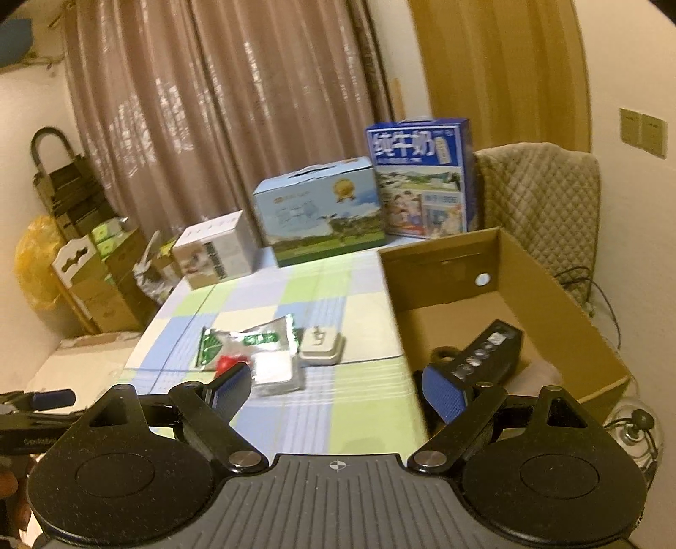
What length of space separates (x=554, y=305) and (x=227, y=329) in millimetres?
581

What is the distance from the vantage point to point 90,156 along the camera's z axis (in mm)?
1428

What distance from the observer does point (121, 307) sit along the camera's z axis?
3.707 ft

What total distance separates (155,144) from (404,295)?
1.643m

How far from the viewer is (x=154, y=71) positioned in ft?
3.821

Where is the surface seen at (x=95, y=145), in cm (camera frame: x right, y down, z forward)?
(-150.0, -91.9, 139.1)

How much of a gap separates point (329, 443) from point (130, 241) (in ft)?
4.455

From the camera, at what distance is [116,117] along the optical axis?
1289 mm

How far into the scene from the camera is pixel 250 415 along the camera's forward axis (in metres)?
0.437

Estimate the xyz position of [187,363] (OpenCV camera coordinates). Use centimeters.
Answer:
(-28.9, 13.8, 56.1)

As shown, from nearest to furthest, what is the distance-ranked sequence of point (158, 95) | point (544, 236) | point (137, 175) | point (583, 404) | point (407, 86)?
point (583, 404), point (544, 236), point (407, 86), point (158, 95), point (137, 175)

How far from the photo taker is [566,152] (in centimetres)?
62.0

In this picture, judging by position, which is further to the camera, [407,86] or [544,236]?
[407,86]

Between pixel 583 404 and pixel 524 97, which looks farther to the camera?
pixel 524 97

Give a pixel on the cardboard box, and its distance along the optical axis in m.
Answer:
(562, 296), 0.312 m

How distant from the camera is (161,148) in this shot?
1.434 meters

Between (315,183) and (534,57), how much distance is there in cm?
67.9

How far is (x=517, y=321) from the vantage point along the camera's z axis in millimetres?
459
